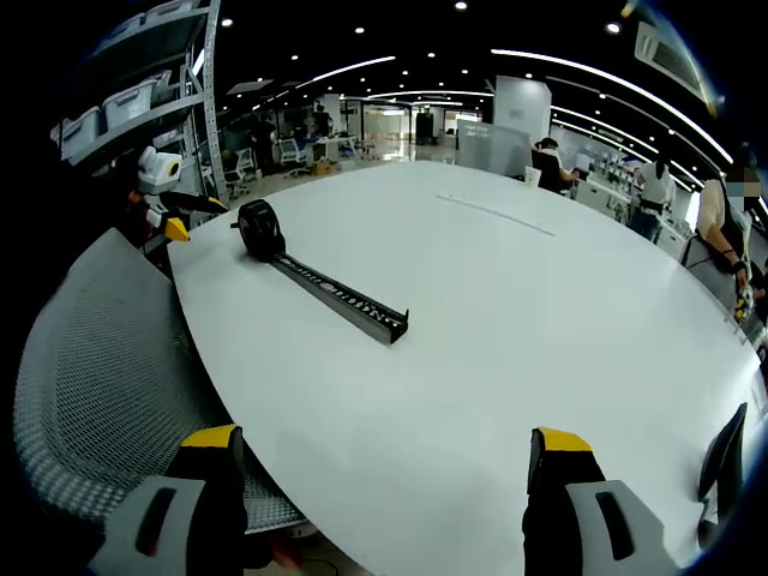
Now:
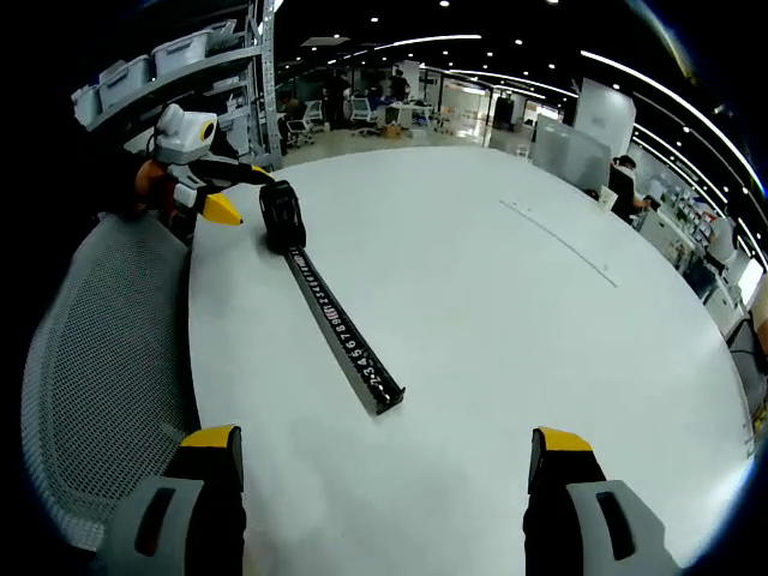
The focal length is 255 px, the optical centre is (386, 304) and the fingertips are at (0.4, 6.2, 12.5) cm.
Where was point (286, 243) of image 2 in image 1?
[269, 251]
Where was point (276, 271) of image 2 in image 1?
[265, 274]
